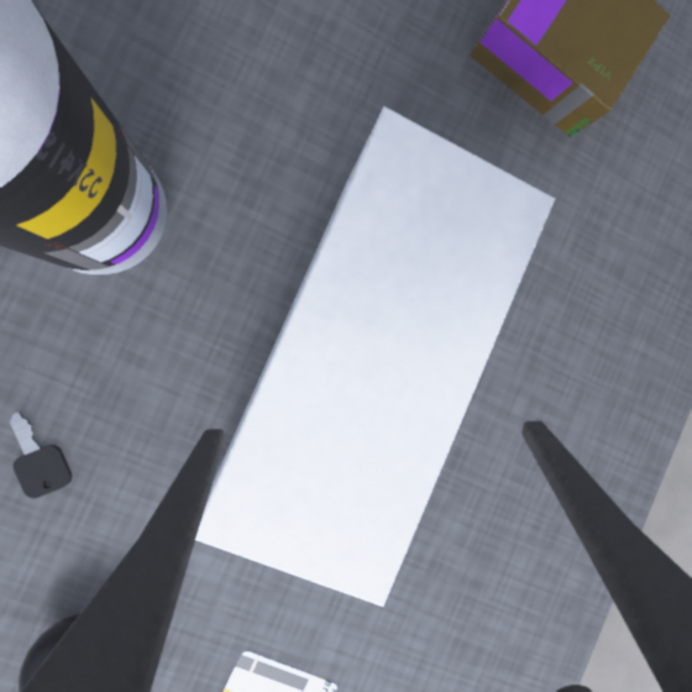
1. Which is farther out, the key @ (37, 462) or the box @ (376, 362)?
the key
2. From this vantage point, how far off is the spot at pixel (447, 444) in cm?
~16.8 cm
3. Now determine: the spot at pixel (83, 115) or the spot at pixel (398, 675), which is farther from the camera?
the spot at pixel (398, 675)
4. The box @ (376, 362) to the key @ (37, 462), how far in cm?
~16.9 cm
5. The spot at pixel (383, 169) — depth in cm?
~16.2 cm
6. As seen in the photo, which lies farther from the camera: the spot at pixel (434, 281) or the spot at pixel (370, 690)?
the spot at pixel (370, 690)
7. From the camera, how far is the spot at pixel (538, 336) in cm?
~25.7 cm
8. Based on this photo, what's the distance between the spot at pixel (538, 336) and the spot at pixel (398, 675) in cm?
~19.6 cm
